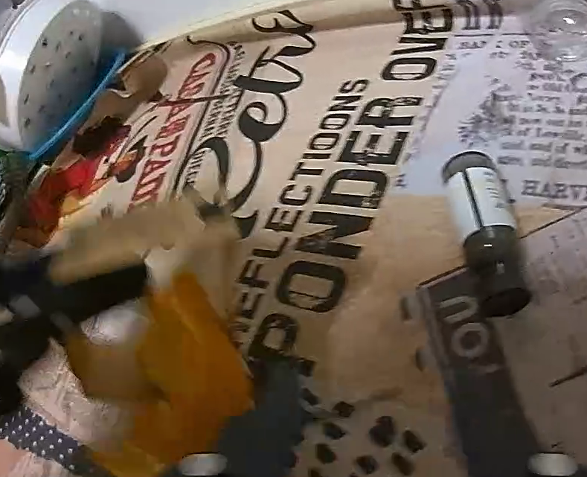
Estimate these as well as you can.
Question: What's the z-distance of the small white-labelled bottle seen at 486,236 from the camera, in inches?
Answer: 7.3 in

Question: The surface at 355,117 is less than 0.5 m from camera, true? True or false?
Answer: true

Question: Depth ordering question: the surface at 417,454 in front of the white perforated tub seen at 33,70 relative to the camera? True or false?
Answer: true

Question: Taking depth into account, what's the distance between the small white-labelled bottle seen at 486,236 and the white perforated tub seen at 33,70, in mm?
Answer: 425 mm

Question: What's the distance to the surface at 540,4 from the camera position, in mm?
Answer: 256 mm

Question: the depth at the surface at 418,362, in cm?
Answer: 18.6 cm

